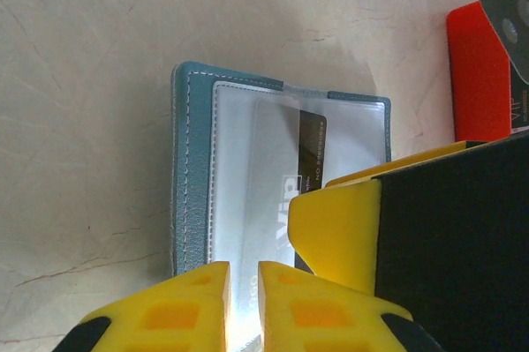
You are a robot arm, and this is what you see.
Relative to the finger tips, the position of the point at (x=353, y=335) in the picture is lower.
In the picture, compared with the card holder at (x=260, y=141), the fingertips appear lower.
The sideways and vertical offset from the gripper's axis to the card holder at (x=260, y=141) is 0.3 inches right and 0.8 inches up.
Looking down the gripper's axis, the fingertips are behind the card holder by 1.8 inches.
